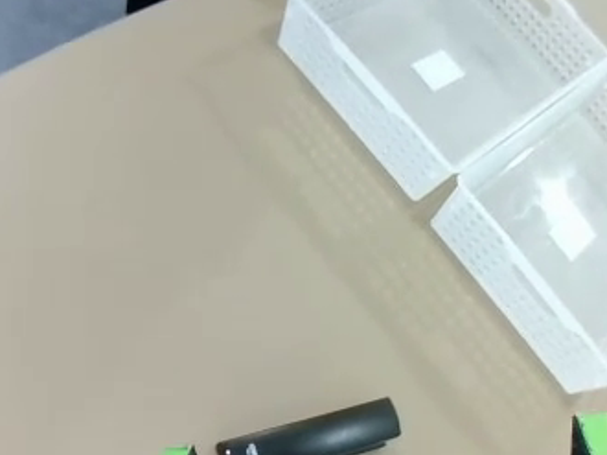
The stapler at x=306, y=443 has a depth from the camera of 410 mm.
The additional distance from the camera to the spot at x=572, y=37, beyond the spot at x=298, y=142, is 96 mm.
Along the camera's viewing axis, the spot at x=442, y=393 is 499 mm out.
From the lens, the spot at x=0, y=161 is about 474 mm away.
The spot at x=460, y=188 has a depth from the camera of 503 mm.
In this image, the depth of the spot at x=503, y=428 is roughly 500 mm.
